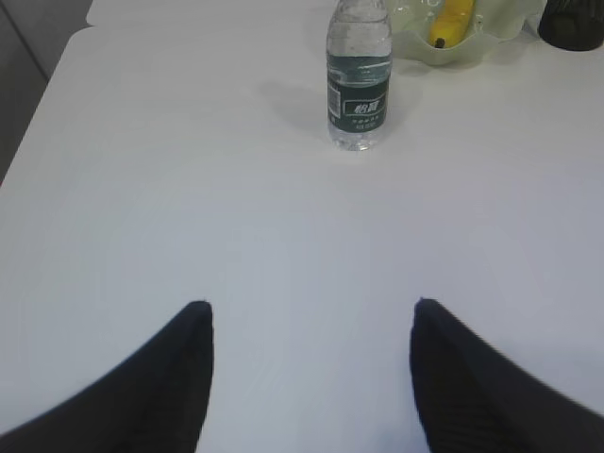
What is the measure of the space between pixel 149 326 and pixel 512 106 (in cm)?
42.6

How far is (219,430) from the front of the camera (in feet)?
1.042

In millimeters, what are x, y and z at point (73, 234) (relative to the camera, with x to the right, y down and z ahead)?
(-211, 21, 430)

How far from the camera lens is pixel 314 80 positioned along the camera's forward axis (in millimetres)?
554

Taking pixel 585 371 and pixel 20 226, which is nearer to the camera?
pixel 585 371

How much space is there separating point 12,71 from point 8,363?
1192 millimetres

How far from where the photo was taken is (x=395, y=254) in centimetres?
39.5

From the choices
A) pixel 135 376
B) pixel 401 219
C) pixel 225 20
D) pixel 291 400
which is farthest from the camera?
pixel 225 20

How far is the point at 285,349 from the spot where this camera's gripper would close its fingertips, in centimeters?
24.1

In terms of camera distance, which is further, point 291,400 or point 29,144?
point 29,144

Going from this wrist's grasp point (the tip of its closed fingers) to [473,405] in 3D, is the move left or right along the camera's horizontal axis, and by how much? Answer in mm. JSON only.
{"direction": "right", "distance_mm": 27}

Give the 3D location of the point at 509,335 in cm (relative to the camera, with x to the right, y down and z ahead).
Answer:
(15.3, 9.2, 34.6)

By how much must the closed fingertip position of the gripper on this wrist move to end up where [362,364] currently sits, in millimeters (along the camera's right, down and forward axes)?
(41, 80, 218)

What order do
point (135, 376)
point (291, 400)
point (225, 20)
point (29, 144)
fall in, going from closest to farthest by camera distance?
point (135, 376) → point (291, 400) → point (29, 144) → point (225, 20)

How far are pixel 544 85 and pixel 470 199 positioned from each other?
0.657ft

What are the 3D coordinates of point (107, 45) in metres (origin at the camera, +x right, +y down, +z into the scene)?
(-0.263, -0.222, 0.629)

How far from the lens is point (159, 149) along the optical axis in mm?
495

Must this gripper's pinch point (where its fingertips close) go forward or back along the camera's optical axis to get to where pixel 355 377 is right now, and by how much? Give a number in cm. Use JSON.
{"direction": "forward", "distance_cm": 21.3}

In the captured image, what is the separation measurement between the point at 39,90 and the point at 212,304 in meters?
1.310

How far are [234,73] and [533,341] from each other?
1.422 ft

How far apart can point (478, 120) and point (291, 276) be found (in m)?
0.270

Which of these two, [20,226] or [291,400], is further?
[20,226]

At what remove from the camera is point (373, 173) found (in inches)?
17.92

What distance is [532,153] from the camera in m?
0.461

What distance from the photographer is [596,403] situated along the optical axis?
1.028 ft

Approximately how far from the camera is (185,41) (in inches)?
24.51

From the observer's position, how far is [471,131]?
48.5 cm
